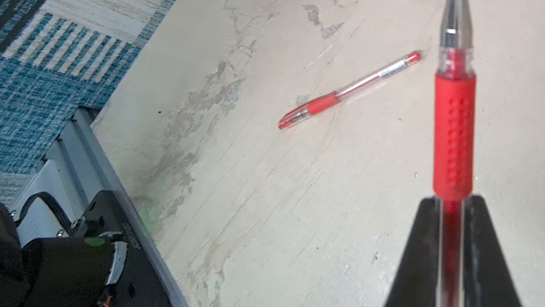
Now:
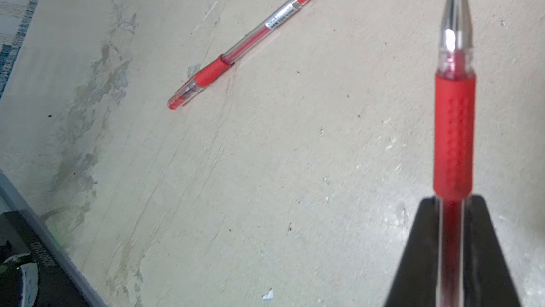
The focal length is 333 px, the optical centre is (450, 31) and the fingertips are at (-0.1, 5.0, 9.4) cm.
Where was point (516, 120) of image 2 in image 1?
out of view
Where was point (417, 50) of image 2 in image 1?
[511, 121]
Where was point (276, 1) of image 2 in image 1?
[387, 56]
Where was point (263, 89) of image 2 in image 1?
[366, 127]
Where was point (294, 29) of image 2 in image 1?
[400, 82]
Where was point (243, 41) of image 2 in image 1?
[352, 83]
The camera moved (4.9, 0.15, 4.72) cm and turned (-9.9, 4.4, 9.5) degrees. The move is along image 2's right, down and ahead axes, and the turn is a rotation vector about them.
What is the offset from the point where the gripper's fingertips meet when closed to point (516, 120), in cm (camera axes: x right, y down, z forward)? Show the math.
Match in image 1: out of view, so can't triangulate
Depth ≈ 16.0 cm
Right of the camera ≈ 3.2 cm
Down from the camera ≈ 4.0 cm
From the fingertips = (right, down, depth) − fingertips = (3.2, 4.0, 16.0) − (-0.1, 5.0, 9.4) = (3.3, -1.0, 6.6) cm
Would the fingertips close on that exact spot? no
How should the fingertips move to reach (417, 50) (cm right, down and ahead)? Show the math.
Match in image 1: (511, 121)
Lens distortion: small
Without the rotation = (511, 121) rotated by (9.9, -4.4, -9.5) degrees = (492, 52)
Parallax in x = 492 − 417 = 75 px
Pixels from centre = 492 − 450 = 42 px
Depth = (focal length × move right − pixels from centre × move ahead) ÷ parallax = (333 × 4.9 − 42 × 4.72) ÷ 75 = (1631.7 − 198.24) ÷ 75 = 1433.46 ÷ 75 = 19.1 cm
Right of the camera = (x − centre x) × depth ÷ focal length = (417 − 450) × 19.1 ÷ 333 = -1.9 cm
Down from the camera = (y − centre y) × depth ÷ focal length = (50 − 31) × 19.1 ÷ 333 = 1.1 cm
From the fingertips = (right, down, depth) − fingertips = (-1.9, 1.1, 19.1) − (-0.1, 5.0, 9.4) = (-1.8, -3.9, 9.7) cm
Would the fingertips close on that exact spot? no
